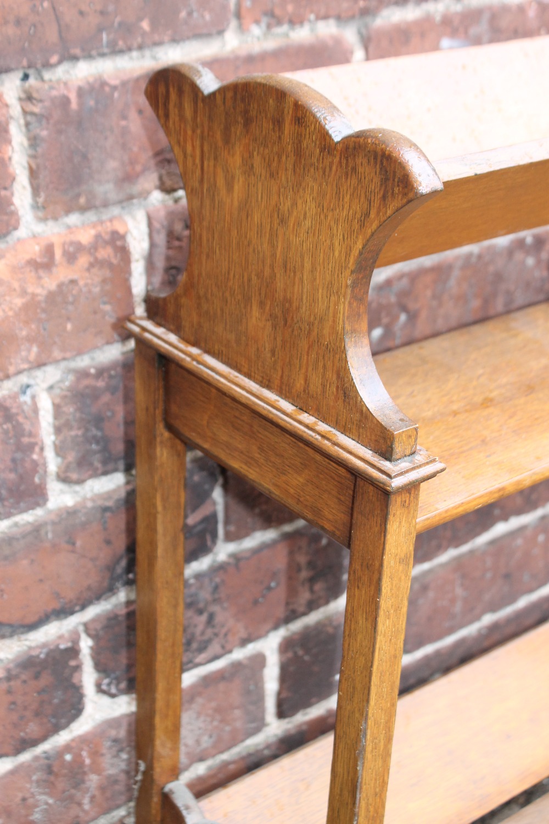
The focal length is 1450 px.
(1) Quick one: depth of the red brick near [94, 144] (metres)? Answer in JSON.
Solution: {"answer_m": 1.17}
